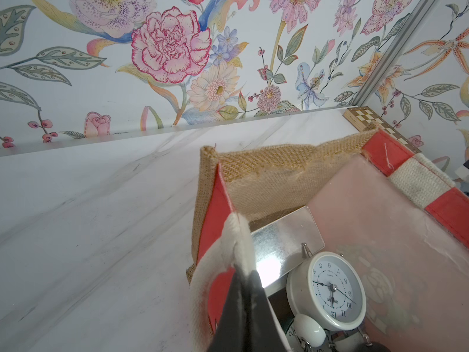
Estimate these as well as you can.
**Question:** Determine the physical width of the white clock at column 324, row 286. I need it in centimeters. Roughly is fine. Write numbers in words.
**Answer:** Nine centimetres

